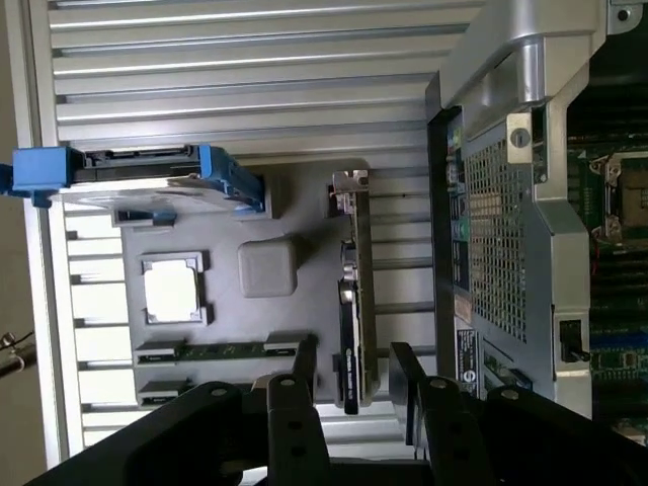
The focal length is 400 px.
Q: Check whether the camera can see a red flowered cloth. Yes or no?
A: no
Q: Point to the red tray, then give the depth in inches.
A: This image doesn't seem to have a red tray in it.
Q: How far is the gpu near [354, 273] from me, looking through this camera in inches?
A: 10.7 in
